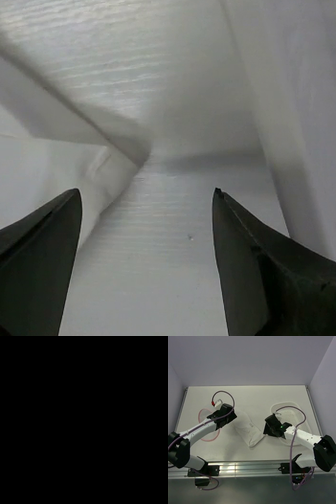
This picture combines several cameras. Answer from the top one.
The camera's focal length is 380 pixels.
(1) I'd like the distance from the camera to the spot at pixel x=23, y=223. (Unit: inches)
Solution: Looks like 4.2 in.
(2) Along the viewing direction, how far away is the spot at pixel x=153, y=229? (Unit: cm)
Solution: Roughly 20.7 cm from the viewpoint.
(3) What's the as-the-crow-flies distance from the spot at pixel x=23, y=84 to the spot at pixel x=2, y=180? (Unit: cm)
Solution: 5.1 cm
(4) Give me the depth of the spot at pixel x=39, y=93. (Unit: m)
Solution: It's 0.192 m away.
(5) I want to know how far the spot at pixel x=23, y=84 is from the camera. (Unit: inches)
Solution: It's about 7.6 in away.
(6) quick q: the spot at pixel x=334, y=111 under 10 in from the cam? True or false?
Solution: True
